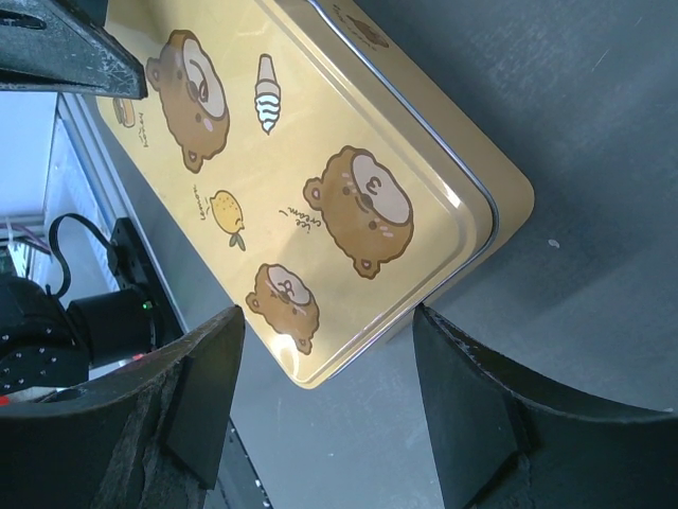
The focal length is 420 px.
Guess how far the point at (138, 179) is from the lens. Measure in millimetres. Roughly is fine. approximately 383 mm
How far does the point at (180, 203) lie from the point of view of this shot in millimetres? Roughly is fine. approximately 196 mm
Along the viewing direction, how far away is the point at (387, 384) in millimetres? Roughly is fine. approximately 214 mm
